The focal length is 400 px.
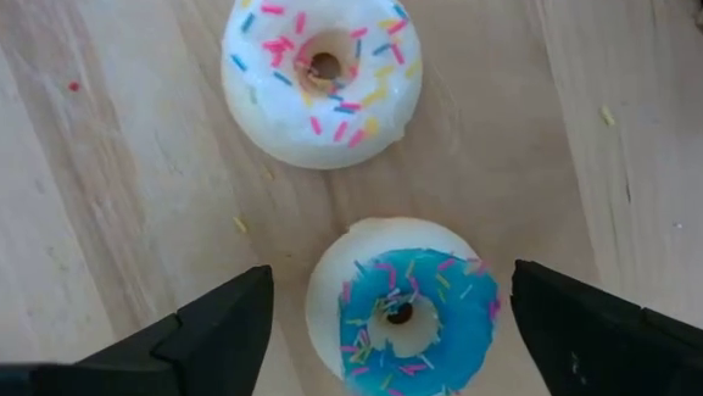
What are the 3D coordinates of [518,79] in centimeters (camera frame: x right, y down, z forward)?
(4.7, -3.3, 11.1)

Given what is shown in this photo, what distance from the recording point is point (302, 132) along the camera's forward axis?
0.300 ft

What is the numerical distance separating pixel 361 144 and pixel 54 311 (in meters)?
0.101

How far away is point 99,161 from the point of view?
109mm

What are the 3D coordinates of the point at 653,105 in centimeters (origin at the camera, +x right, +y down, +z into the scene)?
(8.8, -2.7, 11.3)

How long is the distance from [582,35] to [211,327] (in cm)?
12.1

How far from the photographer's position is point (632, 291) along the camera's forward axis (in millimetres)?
117

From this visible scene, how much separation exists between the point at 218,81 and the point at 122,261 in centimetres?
5.8

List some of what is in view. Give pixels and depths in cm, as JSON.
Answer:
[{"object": "tiny blue donut", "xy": [401, 312], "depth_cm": 10.5}, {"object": "tiny white-pink donut", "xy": [323, 70], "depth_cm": 9.5}]

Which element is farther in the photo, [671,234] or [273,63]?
[671,234]

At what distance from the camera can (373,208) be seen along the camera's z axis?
0.113m

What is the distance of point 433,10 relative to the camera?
10.9 cm

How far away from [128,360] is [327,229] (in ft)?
0.206

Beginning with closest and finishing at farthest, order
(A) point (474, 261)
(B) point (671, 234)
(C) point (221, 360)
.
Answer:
1. (C) point (221, 360)
2. (A) point (474, 261)
3. (B) point (671, 234)

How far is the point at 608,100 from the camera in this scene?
0.113 m

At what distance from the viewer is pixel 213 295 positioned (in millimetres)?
83

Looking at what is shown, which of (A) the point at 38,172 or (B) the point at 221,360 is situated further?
(A) the point at 38,172

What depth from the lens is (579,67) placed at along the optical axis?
11.1cm
